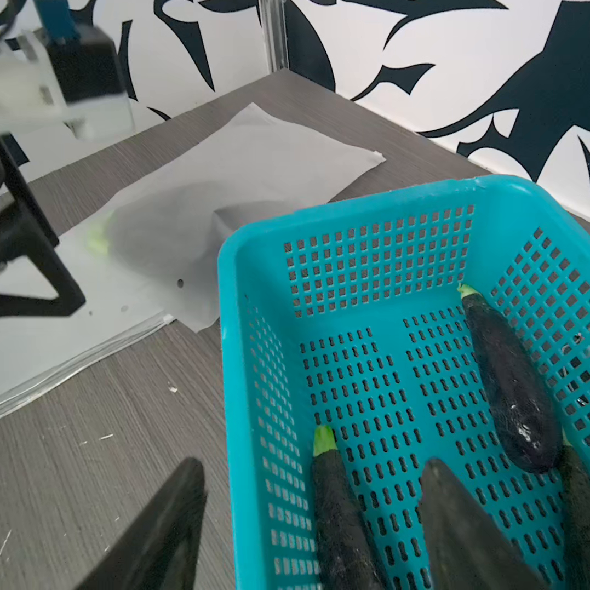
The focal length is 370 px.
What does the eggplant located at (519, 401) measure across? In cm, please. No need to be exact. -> 4 centimeters
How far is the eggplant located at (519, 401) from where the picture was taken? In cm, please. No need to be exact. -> 25 centimeters
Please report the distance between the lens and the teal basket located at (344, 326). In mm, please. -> 342 millimeters
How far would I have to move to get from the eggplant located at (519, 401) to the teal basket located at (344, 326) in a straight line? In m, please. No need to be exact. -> 0.15 meters
